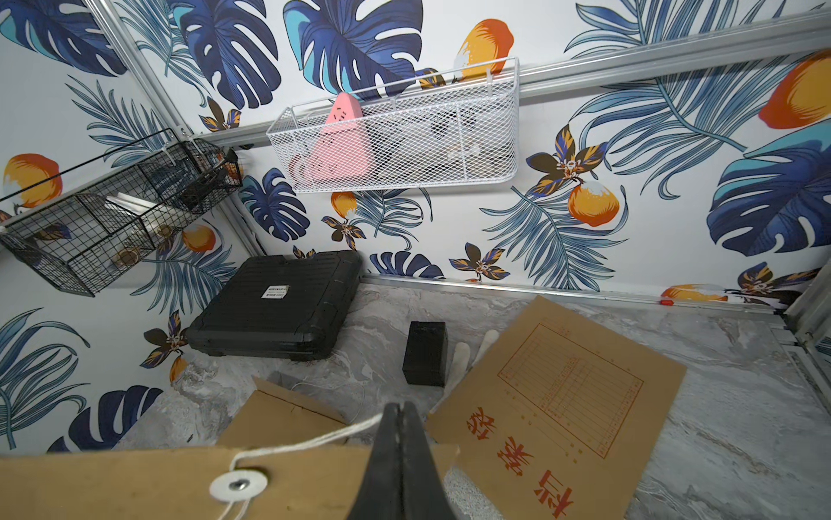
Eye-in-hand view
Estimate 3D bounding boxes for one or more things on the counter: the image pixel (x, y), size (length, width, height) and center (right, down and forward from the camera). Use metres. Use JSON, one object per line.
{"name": "small black box", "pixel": [425, 363], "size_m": [0.098, 0.073, 0.048], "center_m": [0.024, 0.167, 0.554]}

